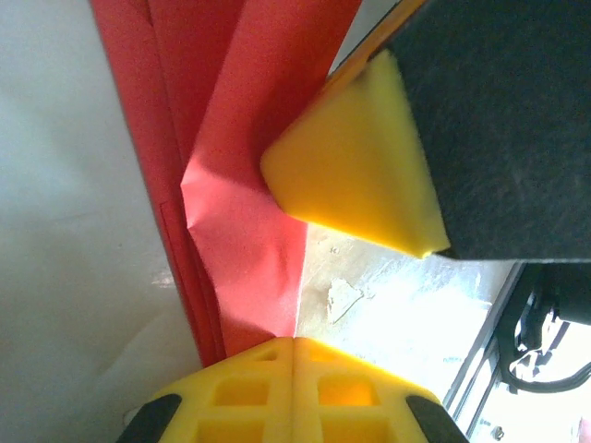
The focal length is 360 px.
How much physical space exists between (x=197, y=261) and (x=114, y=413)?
3.2 centimetres

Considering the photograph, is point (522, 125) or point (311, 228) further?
point (311, 228)

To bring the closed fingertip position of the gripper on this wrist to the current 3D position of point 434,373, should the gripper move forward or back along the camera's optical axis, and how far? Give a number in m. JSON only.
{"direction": "forward", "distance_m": 0.077}

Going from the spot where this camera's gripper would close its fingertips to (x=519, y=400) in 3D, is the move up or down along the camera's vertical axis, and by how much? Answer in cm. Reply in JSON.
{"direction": "down", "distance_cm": 10.8}

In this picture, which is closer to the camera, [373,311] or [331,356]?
[331,356]

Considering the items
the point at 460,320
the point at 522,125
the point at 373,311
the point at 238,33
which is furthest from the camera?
the point at 460,320

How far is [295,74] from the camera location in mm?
82

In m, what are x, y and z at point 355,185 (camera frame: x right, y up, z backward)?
(0.011, 0.007, -0.063)

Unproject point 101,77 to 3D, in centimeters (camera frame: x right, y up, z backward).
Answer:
(-3.2, 2.5, -6.0)

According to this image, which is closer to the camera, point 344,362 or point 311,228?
point 344,362

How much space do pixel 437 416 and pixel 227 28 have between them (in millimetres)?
78

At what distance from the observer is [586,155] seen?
1.87 inches

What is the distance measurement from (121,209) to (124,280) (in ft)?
0.042

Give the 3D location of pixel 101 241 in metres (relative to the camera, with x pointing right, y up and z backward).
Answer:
(-0.033, -0.003, -0.063)

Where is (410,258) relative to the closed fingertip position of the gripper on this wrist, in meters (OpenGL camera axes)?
(0.047, 0.021, -0.048)

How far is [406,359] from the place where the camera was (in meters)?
0.149

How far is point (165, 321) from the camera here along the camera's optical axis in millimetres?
73

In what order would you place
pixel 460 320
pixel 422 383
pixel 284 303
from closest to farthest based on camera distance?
pixel 284 303
pixel 422 383
pixel 460 320

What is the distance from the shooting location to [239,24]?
0.070m

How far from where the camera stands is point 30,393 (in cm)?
5.8

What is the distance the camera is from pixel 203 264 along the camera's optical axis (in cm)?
7.4

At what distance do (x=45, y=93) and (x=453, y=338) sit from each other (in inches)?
7.60

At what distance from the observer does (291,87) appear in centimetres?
8.2

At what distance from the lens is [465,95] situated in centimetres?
4.8

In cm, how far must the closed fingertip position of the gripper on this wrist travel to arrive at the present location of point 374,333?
4.6

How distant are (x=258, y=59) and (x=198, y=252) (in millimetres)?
41

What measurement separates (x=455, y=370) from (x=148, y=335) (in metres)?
0.175
